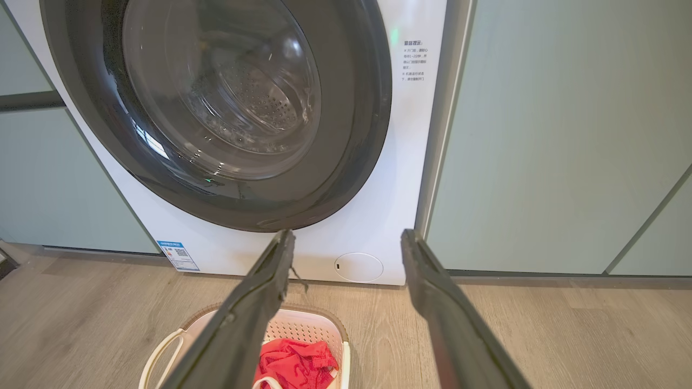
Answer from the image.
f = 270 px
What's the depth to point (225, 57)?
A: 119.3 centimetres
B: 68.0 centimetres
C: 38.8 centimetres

C

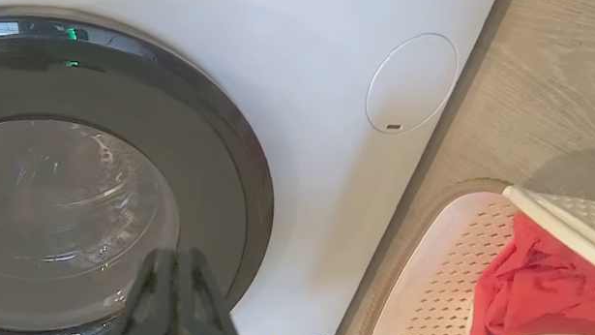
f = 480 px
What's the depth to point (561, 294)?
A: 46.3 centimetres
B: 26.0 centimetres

A

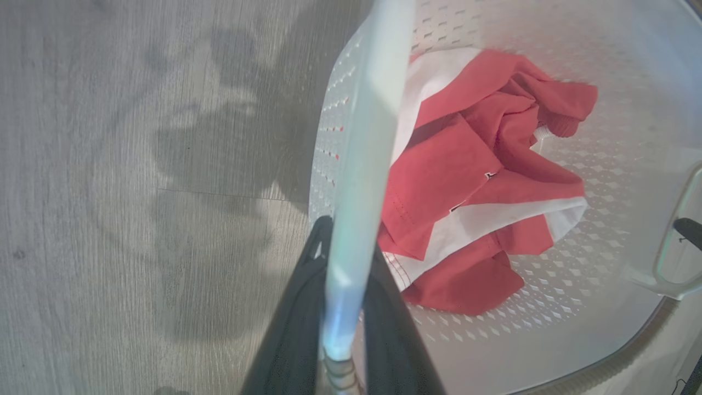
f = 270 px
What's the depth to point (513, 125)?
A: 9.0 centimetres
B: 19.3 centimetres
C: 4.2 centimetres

B

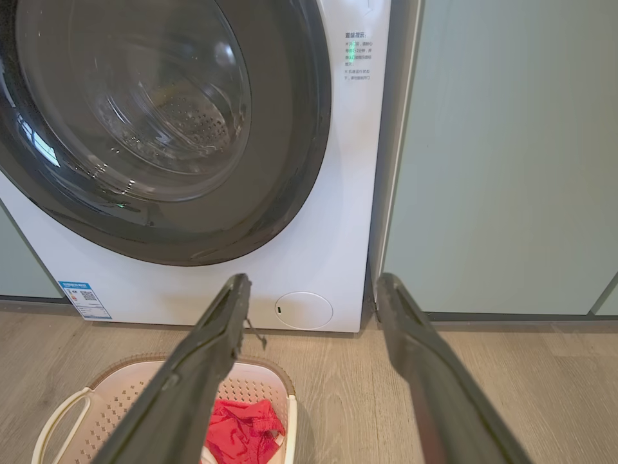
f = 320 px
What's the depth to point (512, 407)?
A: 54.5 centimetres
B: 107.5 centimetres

A

